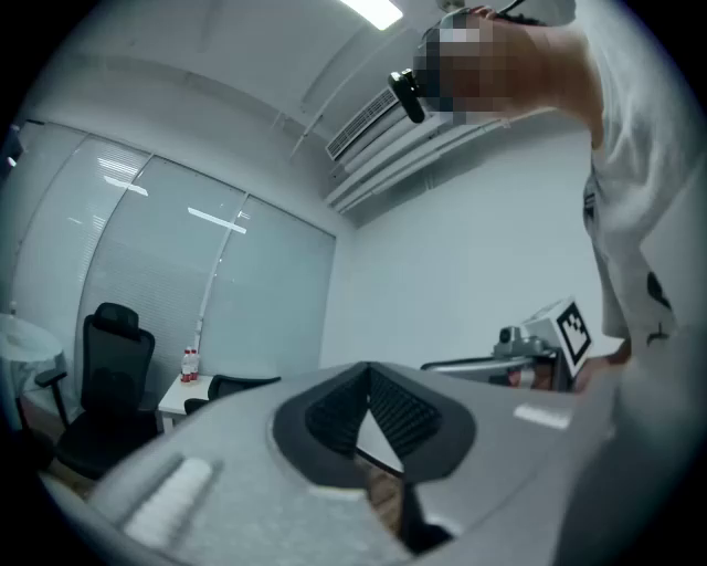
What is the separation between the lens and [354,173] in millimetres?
1450

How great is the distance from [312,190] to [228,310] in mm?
1481

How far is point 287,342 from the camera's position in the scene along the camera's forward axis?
1.324 m

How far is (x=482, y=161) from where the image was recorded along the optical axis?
3.347 ft

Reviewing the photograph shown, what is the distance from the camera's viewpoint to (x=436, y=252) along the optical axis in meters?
1.181

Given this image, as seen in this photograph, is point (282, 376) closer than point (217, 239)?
No

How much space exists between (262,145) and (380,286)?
6.434ft

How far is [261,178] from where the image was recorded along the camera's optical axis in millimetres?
1339

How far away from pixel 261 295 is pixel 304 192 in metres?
1.175

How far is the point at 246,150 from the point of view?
1238 millimetres

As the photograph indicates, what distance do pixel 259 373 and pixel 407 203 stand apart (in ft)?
6.628

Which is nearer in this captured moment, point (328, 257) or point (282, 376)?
point (282, 376)

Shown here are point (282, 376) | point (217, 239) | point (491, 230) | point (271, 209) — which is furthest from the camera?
point (271, 209)

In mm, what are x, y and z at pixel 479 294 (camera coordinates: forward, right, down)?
(885, 750, 75)

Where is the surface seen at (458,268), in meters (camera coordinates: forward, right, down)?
(1.028, 0.690, -0.097)

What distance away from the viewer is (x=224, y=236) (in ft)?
3.627

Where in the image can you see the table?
[178,399]

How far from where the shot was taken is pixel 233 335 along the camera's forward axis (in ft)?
3.461
